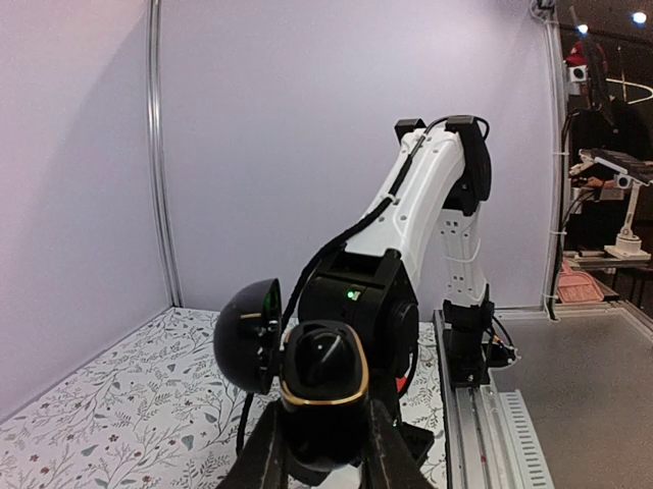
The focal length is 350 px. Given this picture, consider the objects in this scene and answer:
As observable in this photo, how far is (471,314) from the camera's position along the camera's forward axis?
1.734 feet

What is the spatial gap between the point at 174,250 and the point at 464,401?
83.6 cm

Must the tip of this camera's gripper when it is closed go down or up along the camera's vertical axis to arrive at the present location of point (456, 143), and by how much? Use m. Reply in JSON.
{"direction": "up", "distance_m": 0.151}

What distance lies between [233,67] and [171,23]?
27.0cm

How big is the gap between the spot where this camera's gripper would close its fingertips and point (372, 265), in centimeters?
16.3

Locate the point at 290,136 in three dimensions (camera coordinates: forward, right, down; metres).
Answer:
(0.799, -0.079, -0.247)

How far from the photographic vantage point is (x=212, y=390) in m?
0.55

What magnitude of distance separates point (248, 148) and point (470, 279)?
60.4 centimetres

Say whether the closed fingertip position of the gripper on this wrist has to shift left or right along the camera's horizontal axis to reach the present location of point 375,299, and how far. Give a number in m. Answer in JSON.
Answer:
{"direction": "right", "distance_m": 0.035}

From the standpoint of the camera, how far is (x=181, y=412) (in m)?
0.48

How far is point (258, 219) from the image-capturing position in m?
0.86

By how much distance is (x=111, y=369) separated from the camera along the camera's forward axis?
59.1 cm

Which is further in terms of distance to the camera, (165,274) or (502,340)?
(165,274)

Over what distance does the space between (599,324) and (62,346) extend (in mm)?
1195

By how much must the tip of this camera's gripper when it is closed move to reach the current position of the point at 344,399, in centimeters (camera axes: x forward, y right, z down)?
(-2.1, 0.4, -1.6)

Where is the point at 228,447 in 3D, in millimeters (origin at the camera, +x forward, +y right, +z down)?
(412, -132, 288)

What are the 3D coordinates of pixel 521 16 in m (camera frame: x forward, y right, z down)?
(0.603, 0.461, -0.520)

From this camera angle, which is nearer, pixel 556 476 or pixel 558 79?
pixel 556 476

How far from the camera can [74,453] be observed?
0.35 meters

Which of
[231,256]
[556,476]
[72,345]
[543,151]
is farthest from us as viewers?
[231,256]

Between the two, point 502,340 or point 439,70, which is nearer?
point 502,340

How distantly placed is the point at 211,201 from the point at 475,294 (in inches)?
26.86

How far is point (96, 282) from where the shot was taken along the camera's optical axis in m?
0.68

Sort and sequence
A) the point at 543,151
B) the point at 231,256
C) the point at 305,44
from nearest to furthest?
the point at 543,151 < the point at 305,44 < the point at 231,256

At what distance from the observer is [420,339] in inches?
26.93

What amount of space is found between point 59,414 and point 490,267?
94.5cm

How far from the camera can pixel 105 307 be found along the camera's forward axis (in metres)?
0.70
